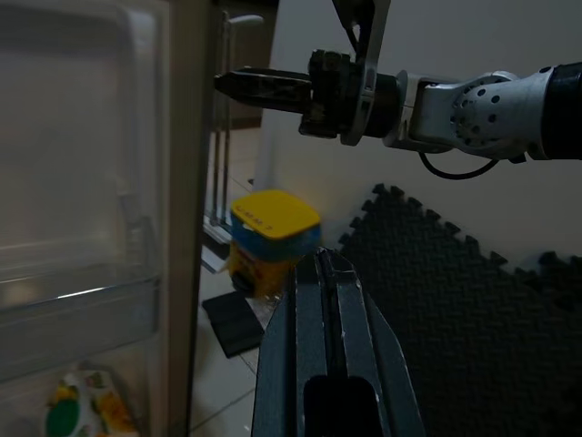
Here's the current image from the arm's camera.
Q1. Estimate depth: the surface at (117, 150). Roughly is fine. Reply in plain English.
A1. About 0.29 m.

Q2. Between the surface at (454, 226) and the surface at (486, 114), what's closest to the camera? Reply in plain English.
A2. That's the surface at (486, 114).

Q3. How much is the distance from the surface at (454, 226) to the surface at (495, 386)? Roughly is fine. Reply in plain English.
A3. Looks like 0.34 m.

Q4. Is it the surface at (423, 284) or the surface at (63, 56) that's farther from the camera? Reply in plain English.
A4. That's the surface at (423, 284).

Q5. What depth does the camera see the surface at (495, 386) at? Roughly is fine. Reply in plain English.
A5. The surface at (495, 386) sits about 0.72 m away.

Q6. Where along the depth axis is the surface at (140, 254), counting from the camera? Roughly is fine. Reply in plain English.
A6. About 0.34 m from the camera.

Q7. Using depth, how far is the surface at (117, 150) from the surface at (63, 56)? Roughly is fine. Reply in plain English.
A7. They're about 0.08 m apart.

